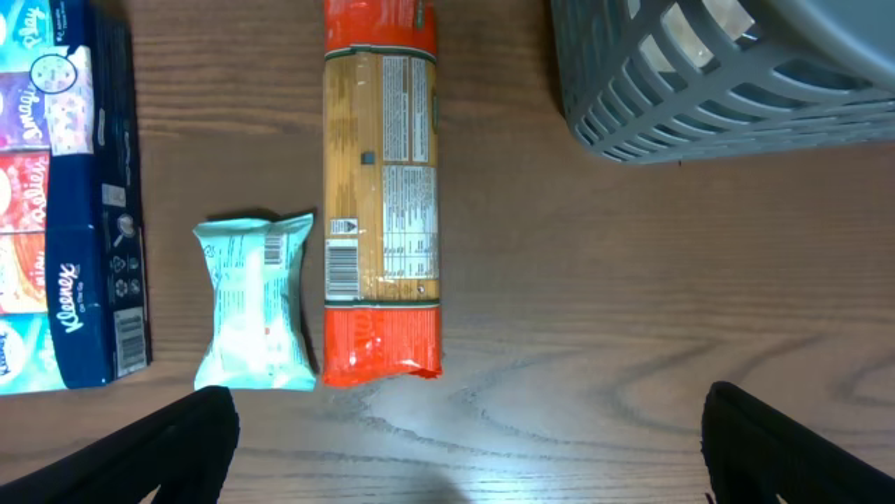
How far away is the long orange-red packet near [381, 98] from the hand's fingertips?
Roughly 10.6 inches
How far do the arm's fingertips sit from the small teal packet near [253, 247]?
Roughly 10.4 inches
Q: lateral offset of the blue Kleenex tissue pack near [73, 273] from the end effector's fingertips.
9.7 inches left
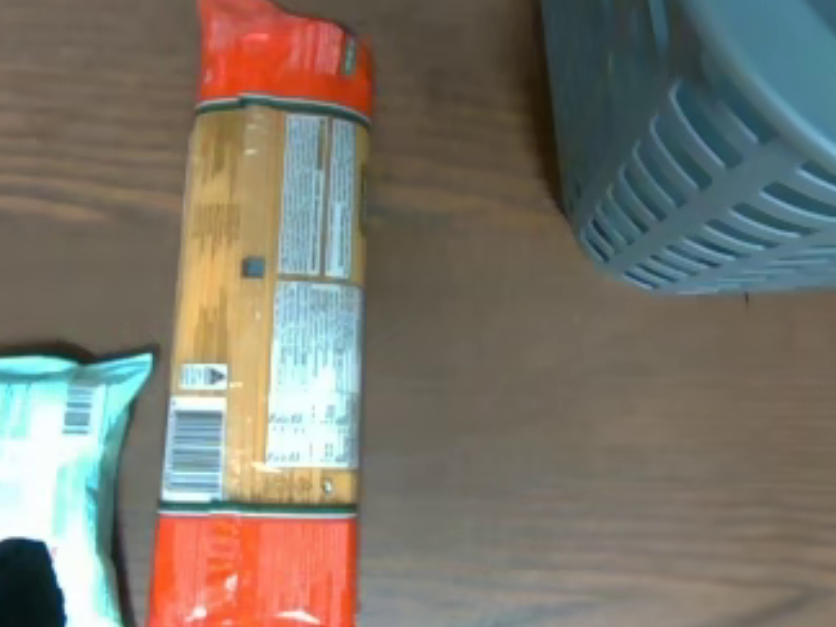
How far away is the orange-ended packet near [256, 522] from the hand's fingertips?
Roughly 10.7 inches
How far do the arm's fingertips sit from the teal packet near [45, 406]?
Roughly 11.9 inches
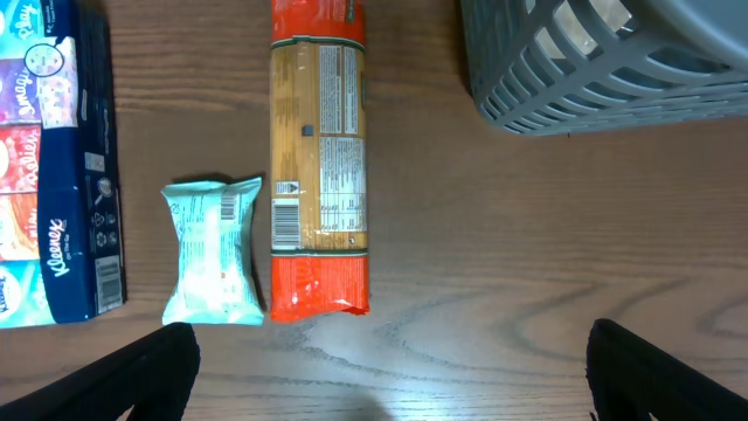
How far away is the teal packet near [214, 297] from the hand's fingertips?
Roughly 10.4 inches
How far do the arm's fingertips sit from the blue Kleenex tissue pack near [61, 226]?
Roughly 12.5 inches
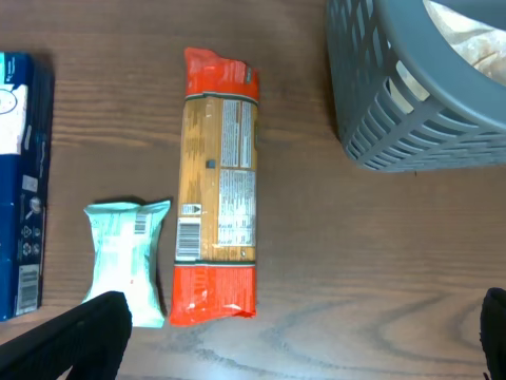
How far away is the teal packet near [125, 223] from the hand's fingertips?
Roughly 11.8 inches
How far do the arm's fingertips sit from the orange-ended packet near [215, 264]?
Roughly 10.5 inches
